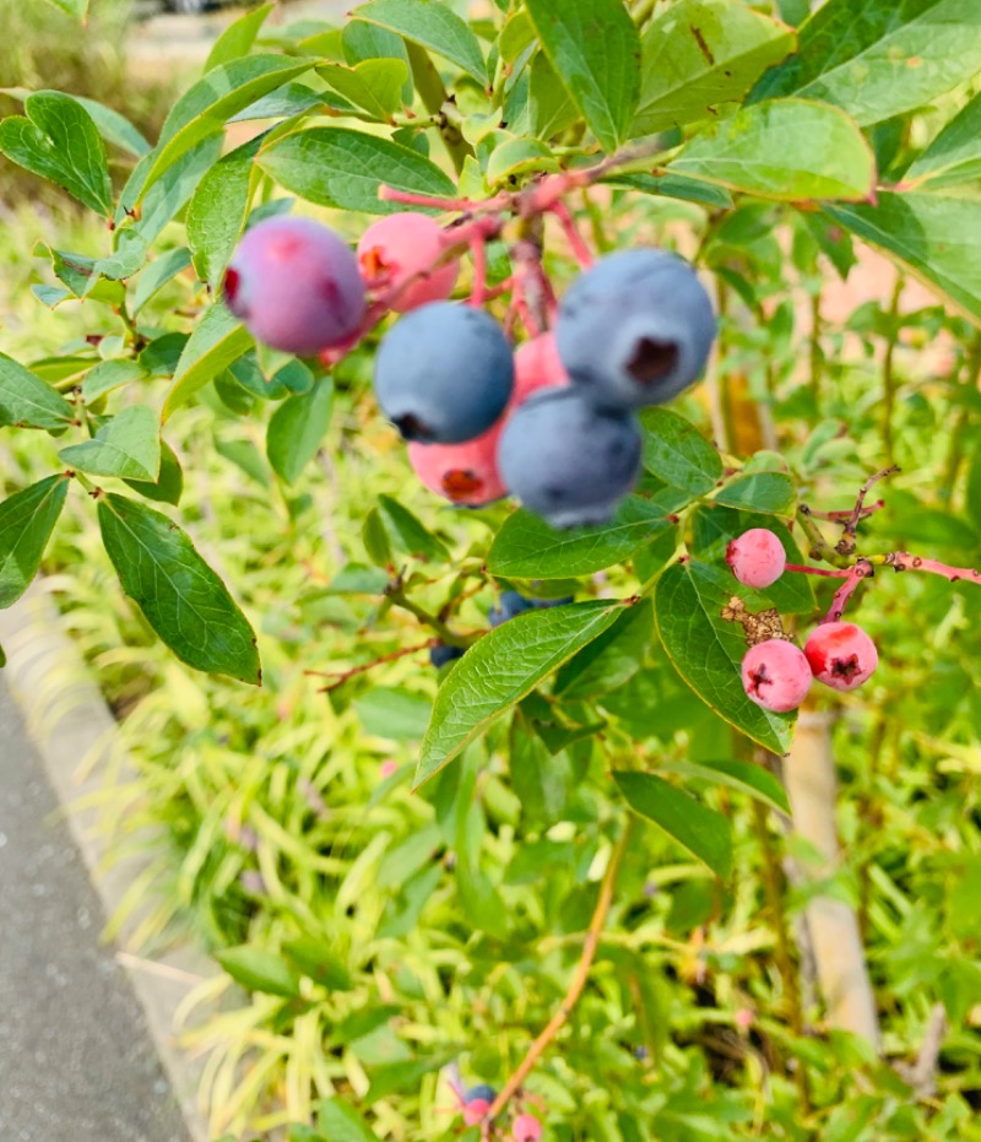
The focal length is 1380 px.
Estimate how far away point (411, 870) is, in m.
0.330
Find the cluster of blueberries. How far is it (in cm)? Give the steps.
Pixel: (475, 362)
Endpoints: (228, 274), (670, 399)
Span in the image = √((670 − 228)² + (399 − 274)²) = 459 px
Actual span ≈ 4.3 cm
Depth = focal length × actual span / span in the image = 1380 × 4.3 / 459 = 12.9 cm
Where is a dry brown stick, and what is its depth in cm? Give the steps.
Pixel: (572, 990)
Endpoints: (488, 1137), (628, 818)
Span in the image = √((628 − 488)² + (1137 − 818)²) = 348 px
Actual span ≈ 7.3 cm
Depth = focal length × actual span / span in the image = 1380 × 7.3 / 348 = 28.9 cm
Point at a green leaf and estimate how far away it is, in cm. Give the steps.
Pixel: (505, 675)
Endpoints: (415, 783), (599, 601)
Span in the image = √((599 − 415)² + (783 − 601)²) = 259 px
Actual span ≈ 3.3 cm
Depth = focal length × actual span / span in the image = 1380 × 3.3 / 259 = 17.6 cm
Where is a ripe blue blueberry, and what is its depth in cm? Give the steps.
Pixel: (635, 329)
Endpoints: (584, 389), (689, 265)
Span in the image = √((689 − 584)² + (389 − 265)²) = 162 px
Actual span ≈ 1.5 cm
Depth = focal length × actual span / span in the image = 1380 × 1.5 / 162 = 12.8 cm
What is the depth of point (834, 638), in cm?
19.5
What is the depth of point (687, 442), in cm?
19.9
